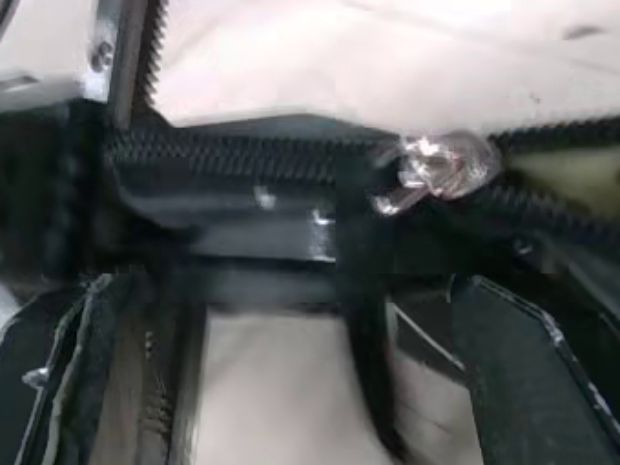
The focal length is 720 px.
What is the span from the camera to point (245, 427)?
0.789 ft

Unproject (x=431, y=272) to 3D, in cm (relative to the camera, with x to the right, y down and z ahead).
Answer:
(1.6, 0.5, 10.0)

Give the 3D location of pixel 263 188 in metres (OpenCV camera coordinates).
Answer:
(-0.007, -0.006, 0.104)

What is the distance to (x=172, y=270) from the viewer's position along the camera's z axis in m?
0.127

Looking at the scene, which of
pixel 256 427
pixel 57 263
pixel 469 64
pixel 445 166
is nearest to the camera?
pixel 445 166

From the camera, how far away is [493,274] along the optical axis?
0.098 meters

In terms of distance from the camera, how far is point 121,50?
0.140 meters

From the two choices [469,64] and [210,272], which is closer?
[210,272]

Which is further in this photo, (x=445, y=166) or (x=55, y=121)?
(x=55, y=121)

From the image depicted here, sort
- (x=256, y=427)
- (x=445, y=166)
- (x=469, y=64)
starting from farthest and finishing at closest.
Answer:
(x=469, y=64) > (x=256, y=427) > (x=445, y=166)

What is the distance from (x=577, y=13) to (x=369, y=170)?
24.3 cm

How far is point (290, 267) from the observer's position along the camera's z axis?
0.114 metres

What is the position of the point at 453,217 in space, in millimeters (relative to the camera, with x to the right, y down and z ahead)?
(18, -2, 96)

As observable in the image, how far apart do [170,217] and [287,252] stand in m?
0.022

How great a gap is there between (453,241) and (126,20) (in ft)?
0.275

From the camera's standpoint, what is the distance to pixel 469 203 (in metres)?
0.095

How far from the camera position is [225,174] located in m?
0.108

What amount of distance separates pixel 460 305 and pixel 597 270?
0.017m

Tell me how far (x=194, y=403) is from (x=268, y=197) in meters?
0.069

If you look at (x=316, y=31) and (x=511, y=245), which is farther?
(x=316, y=31)

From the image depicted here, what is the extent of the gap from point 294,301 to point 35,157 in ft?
0.170

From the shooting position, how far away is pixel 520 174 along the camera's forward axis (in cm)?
9.5

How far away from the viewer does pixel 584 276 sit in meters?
0.093
